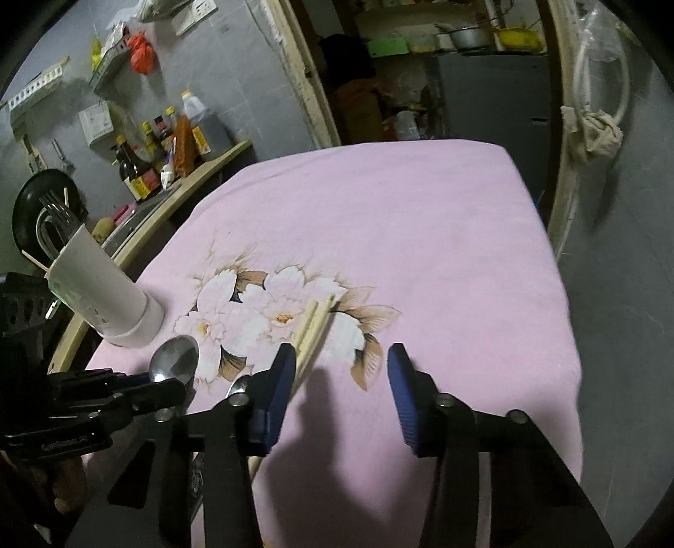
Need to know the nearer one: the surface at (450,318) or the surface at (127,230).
In the depth comparison of the surface at (450,318) and the surface at (127,230), the closer one is the surface at (450,318).

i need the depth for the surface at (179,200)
The picture puts the surface at (179,200) at a depth of 491mm.

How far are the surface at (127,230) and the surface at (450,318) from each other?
Going straight from the surface at (127,230) to the surface at (450,318) covers 988mm.

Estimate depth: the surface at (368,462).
Seen from the camera, the surface at (368,462) lies at a depth of 99mm.

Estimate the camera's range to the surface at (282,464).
In this image, the depth of the surface at (282,464) is roughly 106mm.

